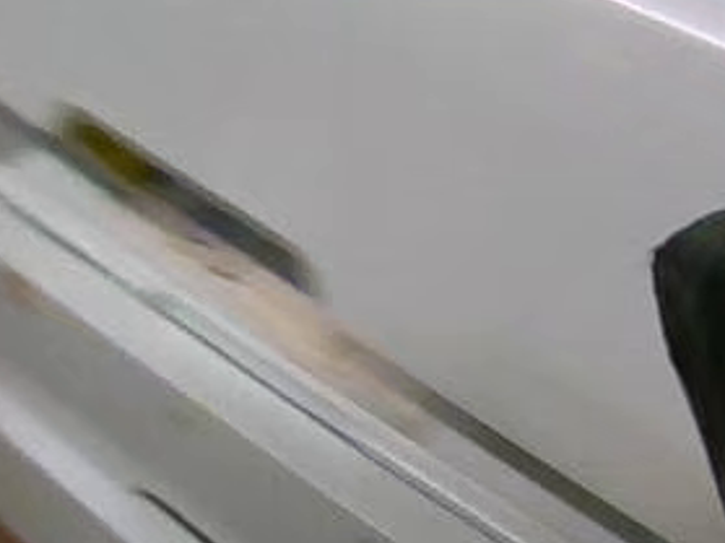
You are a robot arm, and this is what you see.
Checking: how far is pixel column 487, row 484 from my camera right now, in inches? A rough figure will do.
15
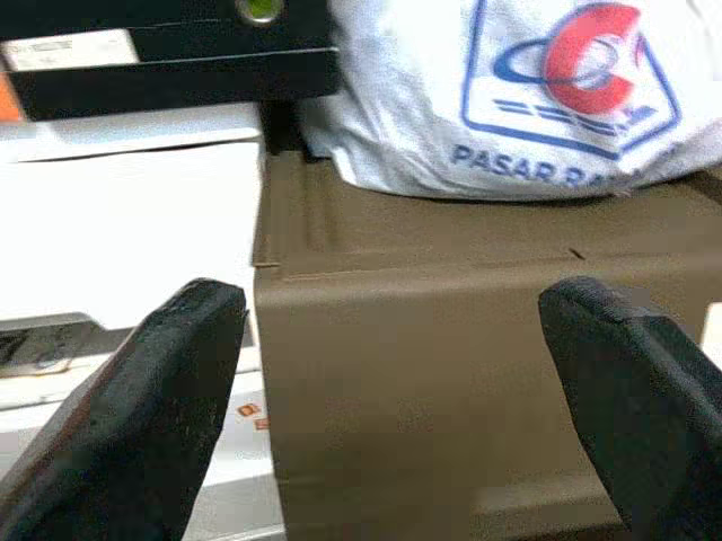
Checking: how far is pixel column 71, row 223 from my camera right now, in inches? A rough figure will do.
12
